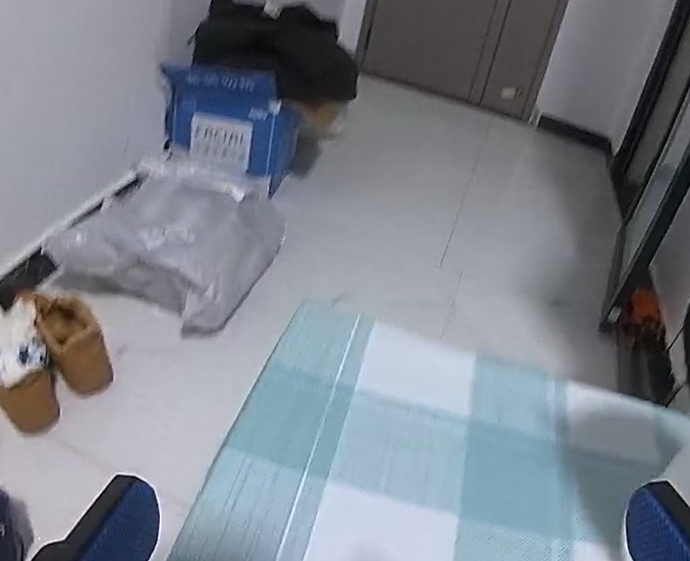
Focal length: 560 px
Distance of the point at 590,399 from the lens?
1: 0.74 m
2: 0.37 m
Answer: 2
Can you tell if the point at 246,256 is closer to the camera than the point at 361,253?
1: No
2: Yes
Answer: 2
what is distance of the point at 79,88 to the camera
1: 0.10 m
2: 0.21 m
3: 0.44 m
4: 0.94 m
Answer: 4
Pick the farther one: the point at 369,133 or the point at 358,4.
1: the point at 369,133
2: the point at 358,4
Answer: 2
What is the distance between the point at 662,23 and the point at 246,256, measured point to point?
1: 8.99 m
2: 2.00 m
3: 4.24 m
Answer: 2
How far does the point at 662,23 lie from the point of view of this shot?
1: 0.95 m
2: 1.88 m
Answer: 2
